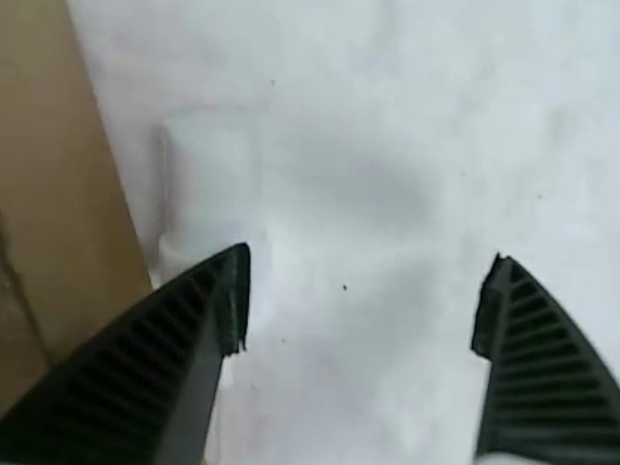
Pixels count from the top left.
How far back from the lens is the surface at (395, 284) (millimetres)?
~151mm.
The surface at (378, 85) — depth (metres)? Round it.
~0.14m.
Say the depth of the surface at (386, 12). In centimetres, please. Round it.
~13cm.
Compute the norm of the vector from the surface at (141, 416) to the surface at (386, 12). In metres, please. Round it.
~0.09m.
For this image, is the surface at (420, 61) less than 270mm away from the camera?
Yes.
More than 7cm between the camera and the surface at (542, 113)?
Yes.
